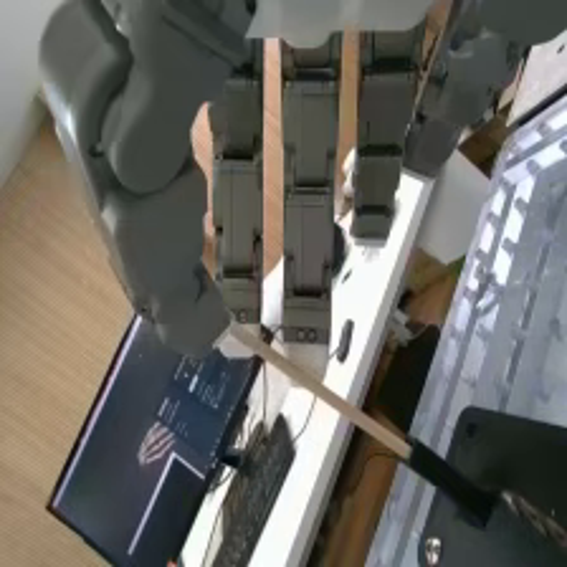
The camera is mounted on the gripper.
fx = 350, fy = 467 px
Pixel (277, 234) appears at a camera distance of 257.7 cm.
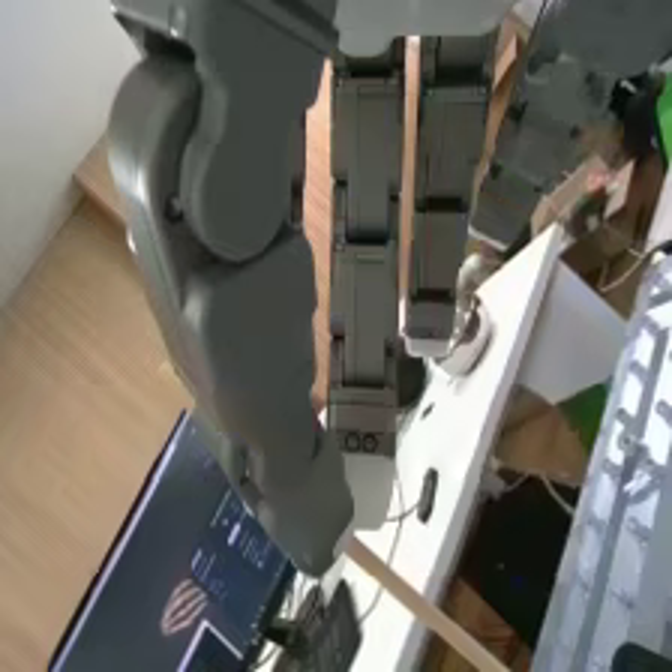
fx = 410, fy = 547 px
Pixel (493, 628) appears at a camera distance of 143.9 cm.
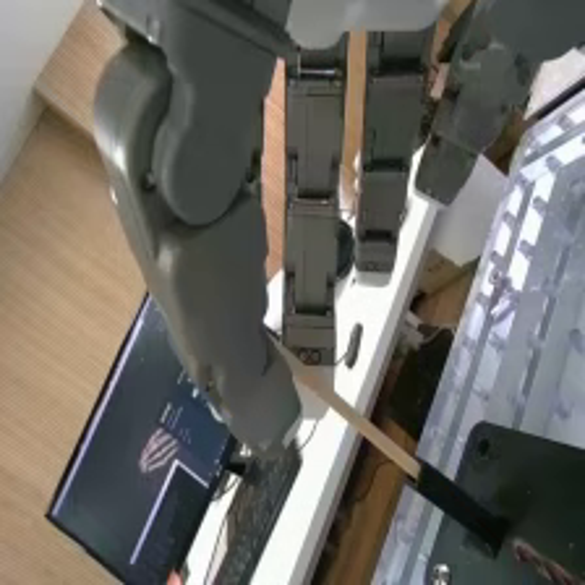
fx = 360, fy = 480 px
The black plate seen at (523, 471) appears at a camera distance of 14.9 cm.
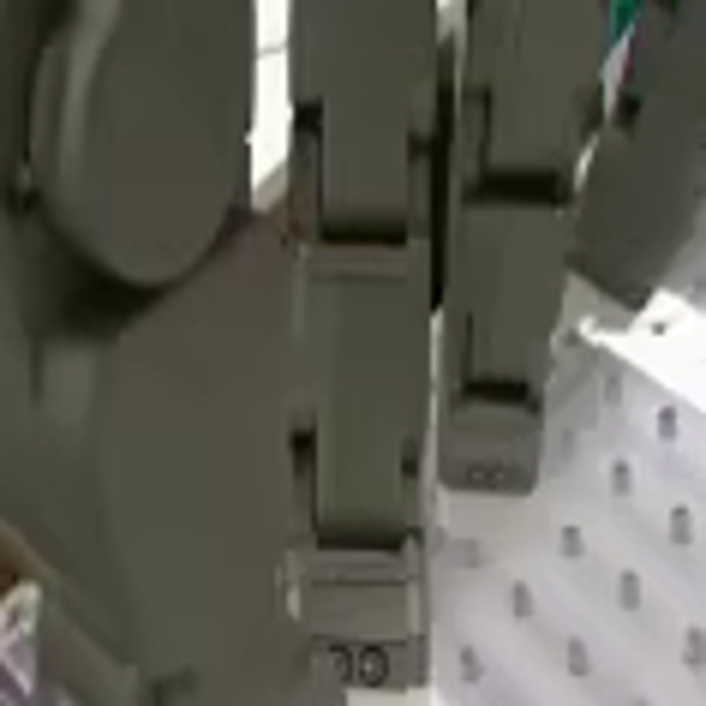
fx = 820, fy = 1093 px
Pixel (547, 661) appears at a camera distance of 26.5 cm.
